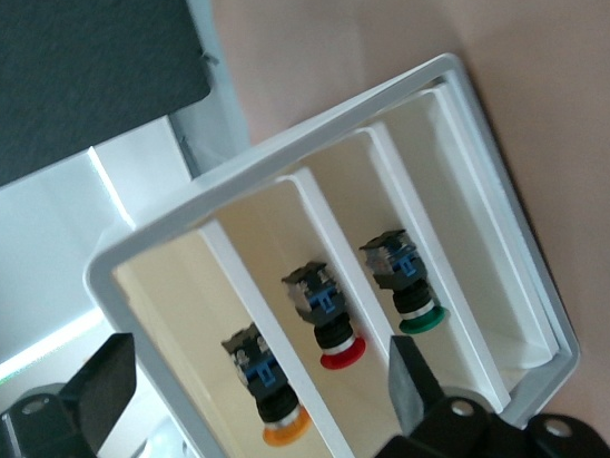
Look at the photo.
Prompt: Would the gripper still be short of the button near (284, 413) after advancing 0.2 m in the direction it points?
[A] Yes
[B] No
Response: B

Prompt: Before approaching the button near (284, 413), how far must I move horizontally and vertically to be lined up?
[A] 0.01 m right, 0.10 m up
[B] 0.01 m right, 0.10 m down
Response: B

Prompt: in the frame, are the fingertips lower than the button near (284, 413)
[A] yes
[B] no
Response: B

